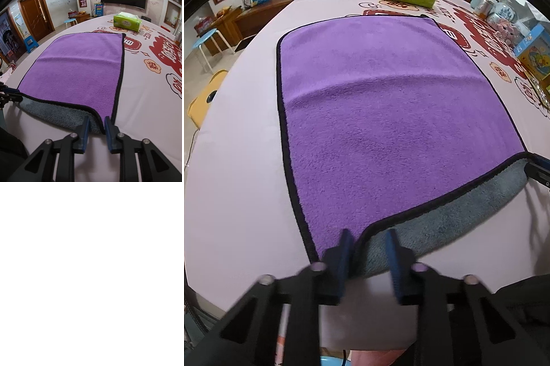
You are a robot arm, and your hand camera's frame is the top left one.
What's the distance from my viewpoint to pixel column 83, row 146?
6.5 cm.
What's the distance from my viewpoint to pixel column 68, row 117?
13.9 cm.
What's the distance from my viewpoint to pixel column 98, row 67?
19.3 cm.
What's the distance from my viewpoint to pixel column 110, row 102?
15.0 cm.
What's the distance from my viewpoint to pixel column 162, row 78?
16.4 cm.
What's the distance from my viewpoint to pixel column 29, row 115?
15.8 cm.
